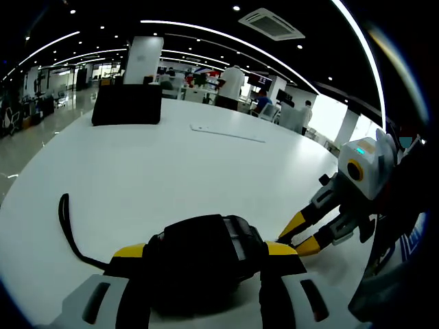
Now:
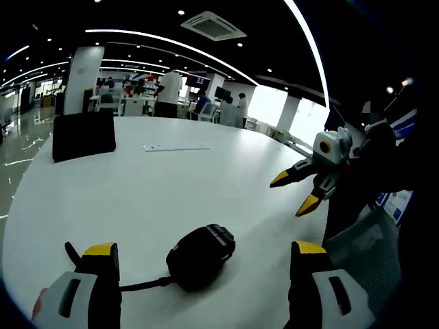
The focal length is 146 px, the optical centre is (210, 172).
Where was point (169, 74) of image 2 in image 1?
[231, 69]
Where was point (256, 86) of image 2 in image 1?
[317, 94]
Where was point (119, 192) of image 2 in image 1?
[146, 160]
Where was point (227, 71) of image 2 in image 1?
[288, 74]
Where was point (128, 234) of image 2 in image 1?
[134, 204]
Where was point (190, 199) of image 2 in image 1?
[226, 185]
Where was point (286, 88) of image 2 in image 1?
[346, 101]
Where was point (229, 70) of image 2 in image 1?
[290, 73]
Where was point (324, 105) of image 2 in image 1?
[380, 125]
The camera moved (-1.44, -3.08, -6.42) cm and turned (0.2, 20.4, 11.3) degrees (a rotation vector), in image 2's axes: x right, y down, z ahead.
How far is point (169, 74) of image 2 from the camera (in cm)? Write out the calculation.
In image 1: (231, 69)
Lens distortion: too large to triangulate
Depth ≈ 240.9 cm
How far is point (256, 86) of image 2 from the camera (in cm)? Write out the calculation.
In image 1: (317, 94)
Lens distortion: too large to triangulate
Depth ≈ 559.0 cm
